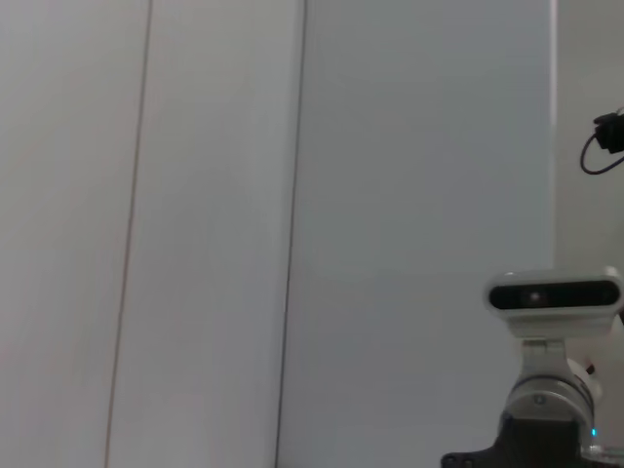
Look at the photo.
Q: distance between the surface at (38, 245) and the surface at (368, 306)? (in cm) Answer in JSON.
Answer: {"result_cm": 51.0}
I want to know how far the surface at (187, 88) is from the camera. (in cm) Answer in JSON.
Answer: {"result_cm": 68.6}
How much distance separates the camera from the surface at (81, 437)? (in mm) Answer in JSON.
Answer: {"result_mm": 540}
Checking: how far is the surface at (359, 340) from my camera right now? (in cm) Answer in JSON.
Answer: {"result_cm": 87.3}
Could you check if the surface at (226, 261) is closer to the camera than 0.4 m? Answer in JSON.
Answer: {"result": false}
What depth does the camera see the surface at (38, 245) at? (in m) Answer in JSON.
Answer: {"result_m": 0.480}
